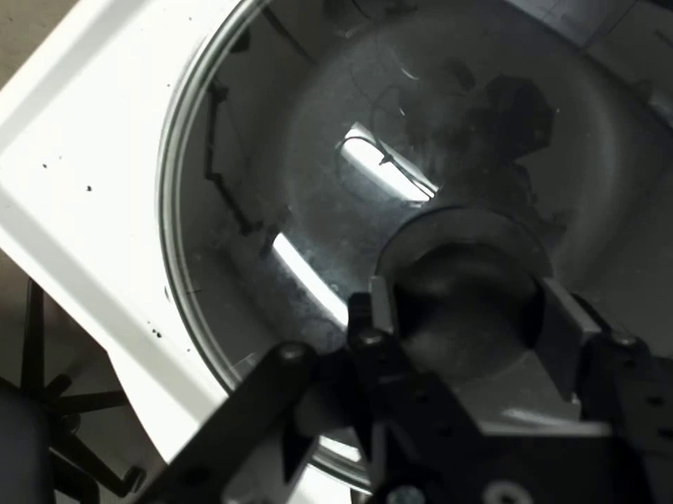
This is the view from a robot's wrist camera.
[request] What is the direct line distance between the white tray at (x=113, y=231) and the round knob at (x=467, y=307)? Use cm.
[reply] Just about 32.1 cm.
[request] How far back from the lens is the round knob at (x=467, y=307)? Use cm.
[reply] It's roughly 15.3 cm from the lens.
[request] Give me the range from the camera to the white tray at (x=113, y=231). Use cm.
[reply] I'd estimate 39.6 cm.
[request] Which one is deeper in the image, point (x=125, y=456) or point (x=249, y=443)?
[reply] Point (x=125, y=456).
[request] Looking at this photo, is point (x=99, y=29) or point (x=58, y=335) farther from where the picture was taken?
[reply] Point (x=58, y=335) is the farther one.
[request] Distance of point (x=171, y=151) from the lens? Use cm.
[reply] 21.8 cm, roughly.
[request] What's the 3D distance point (x=125, y=456) to point (x=249, y=443)? Use cm.
[reply] 181.6 cm
